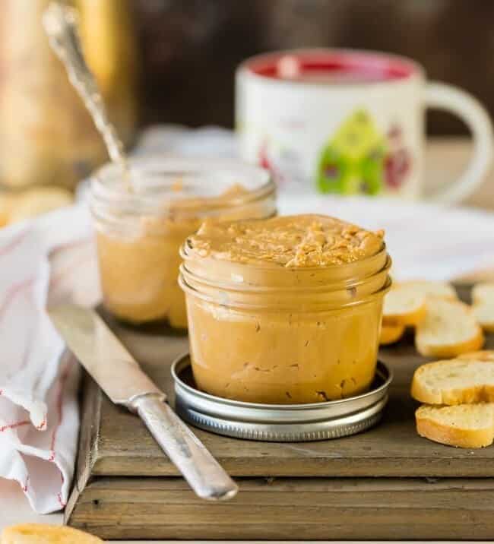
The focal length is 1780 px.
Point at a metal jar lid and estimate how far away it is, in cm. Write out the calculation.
Position in the image: (278, 413)
Opposite edges: (175, 407), (380, 415)
Apparent size = √((380 - 175)² + (415 - 407)²) = 205 px
True size ≈ 6.9 cm
Depth = focal length · true size / apparent size = 1780 · 6.9 / 205 = 59.9 cm
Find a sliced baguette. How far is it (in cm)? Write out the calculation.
Position in the image: (413, 301)
Opposite edges: (382, 315), (449, 284)
Apparent size = √((449 - 382)² + (315 - 284)²) = 74 px
True size ≈ 3.0 cm
Depth = focal length · true size / apparent size = 1780 · 3.0 / 74 = 72.2 cm
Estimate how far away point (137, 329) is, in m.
0.718
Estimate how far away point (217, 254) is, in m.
0.599
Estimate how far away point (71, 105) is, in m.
0.946
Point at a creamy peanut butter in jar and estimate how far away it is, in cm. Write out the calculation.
Position in the image: (284, 308)
Opposite edges: (187, 311), (381, 305)
Apparent size = √((381 - 187)² + (311 - 305)²) = 194 px
True size ≈ 6.6 cm
Depth = focal length · true size / apparent size = 1780 · 6.6 / 194 = 60.6 cm
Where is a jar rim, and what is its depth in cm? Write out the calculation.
Position in the image: (258, 305)
Opposite edges: (185, 292), (390, 287)
Apparent size = √((390 - 185)² + (292 - 287)²) = 205 px
True size ≈ 7.0 cm
Depth = focal length · true size / apparent size = 1780 · 7.0 / 205 = 60.8 cm
